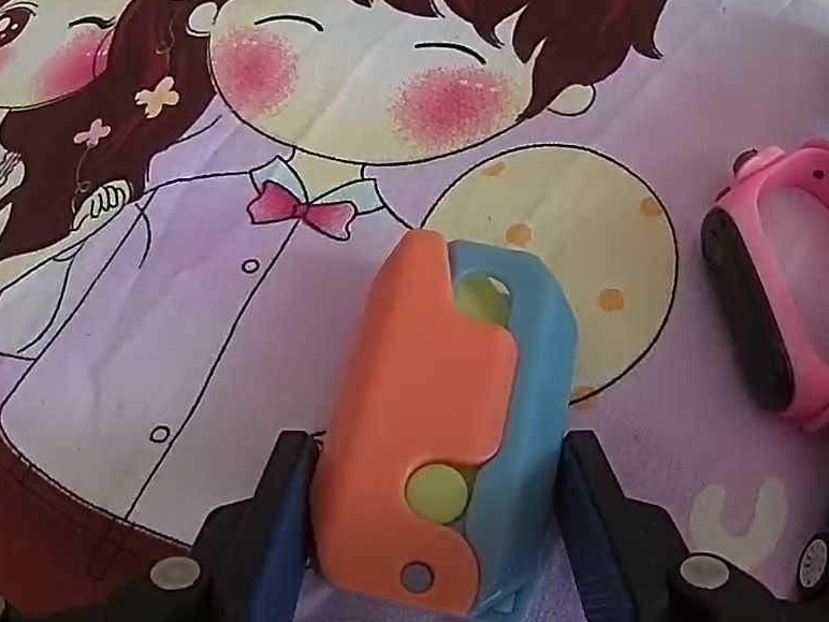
Which object, the cartoon bedspread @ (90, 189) or the pink watch, has more distance to the camera?
The cartoon bedspread sits farther back.
What's the orange-and-blue toy's width? A rough figure will do.
I'd put it at 4cm.
